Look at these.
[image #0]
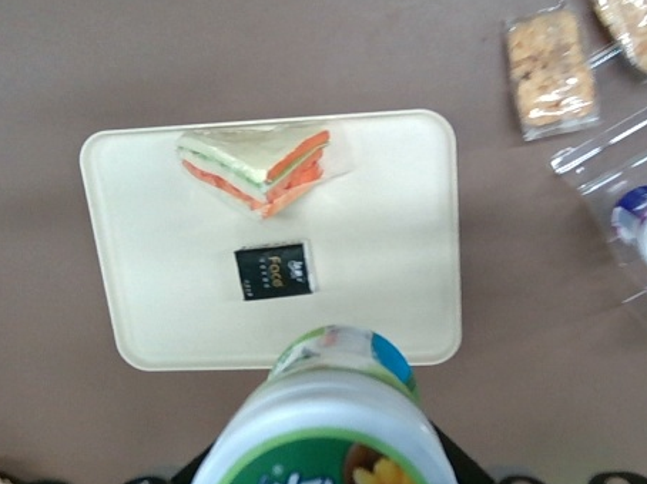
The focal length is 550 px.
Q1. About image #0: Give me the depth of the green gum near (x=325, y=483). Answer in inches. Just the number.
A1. 4.0

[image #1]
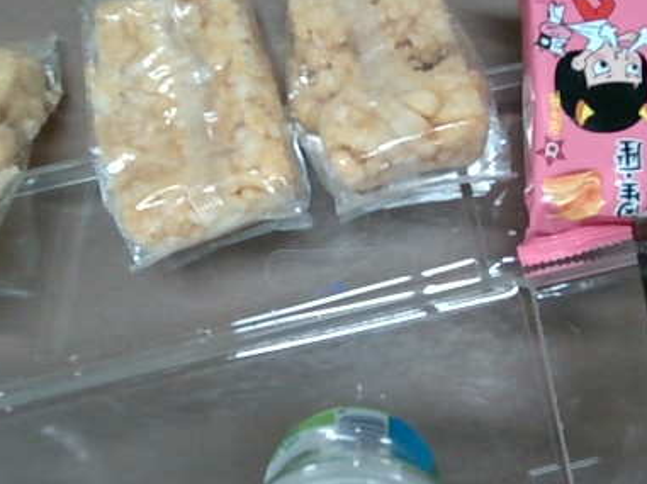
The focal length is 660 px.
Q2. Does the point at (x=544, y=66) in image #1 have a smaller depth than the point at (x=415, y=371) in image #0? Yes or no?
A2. Yes

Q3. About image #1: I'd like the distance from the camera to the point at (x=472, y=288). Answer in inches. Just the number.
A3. 10.8

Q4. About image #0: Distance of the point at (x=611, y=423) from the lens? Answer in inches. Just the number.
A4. 22.5

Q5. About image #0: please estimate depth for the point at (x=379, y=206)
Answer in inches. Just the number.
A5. 21.7

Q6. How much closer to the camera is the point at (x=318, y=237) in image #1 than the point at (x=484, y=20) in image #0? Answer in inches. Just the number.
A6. 8.2

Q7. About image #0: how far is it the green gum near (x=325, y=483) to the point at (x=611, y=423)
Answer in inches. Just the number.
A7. 23.1

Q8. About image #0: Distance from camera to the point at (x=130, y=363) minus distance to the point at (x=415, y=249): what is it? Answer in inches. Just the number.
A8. 3.7

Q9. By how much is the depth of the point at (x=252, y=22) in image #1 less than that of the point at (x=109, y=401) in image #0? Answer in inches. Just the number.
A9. 16.0

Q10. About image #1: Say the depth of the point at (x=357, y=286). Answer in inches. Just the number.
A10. 11.0

